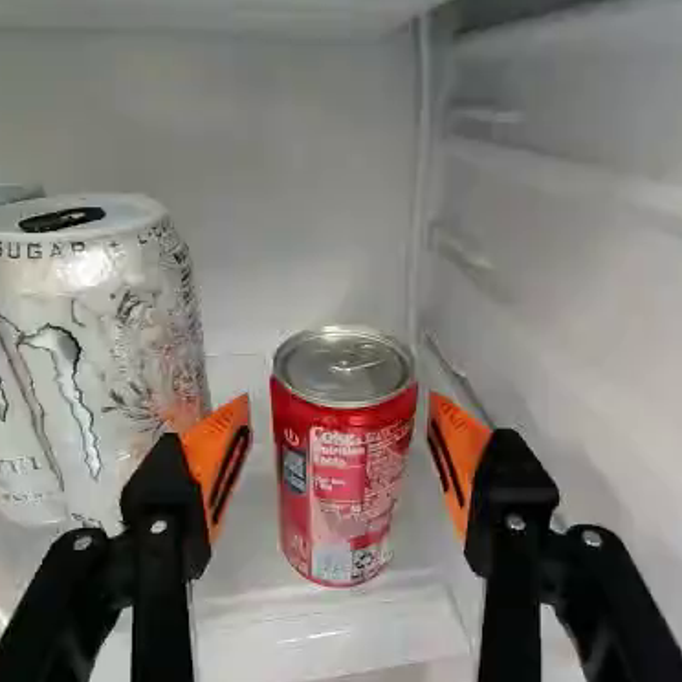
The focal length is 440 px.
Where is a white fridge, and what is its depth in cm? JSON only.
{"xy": [620, 209], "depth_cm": 17.3}
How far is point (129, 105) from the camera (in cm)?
28.9
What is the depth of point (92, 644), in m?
0.11
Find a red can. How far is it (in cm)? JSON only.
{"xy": [343, 380], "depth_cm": 15.8}
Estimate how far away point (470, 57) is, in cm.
28.2
